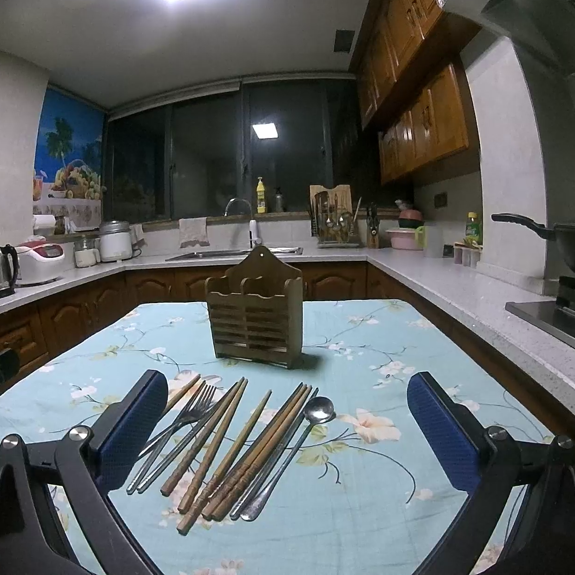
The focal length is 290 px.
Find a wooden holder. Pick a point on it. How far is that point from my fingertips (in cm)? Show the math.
Where the fingertips would meet: at (288, 368), depth ≈ 12.9 cm
Wooden holder: at (255, 315), depth ≈ 43.7 cm
Forward = object depth - fingertip depth = 43.7 - 12.9 = 30.8 cm
Right of the fingertips ≈ -4.8 cm
Down from the fingertips ≈ 0.3 cm
Total distance = sqrt(forward^2 + right^2 + down^2) = sqrt(30.8^2 + (-4.8)^2 + 0.3^2) = 31.2 cm
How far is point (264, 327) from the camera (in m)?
0.438
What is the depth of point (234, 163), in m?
2.085
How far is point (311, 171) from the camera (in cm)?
203.2
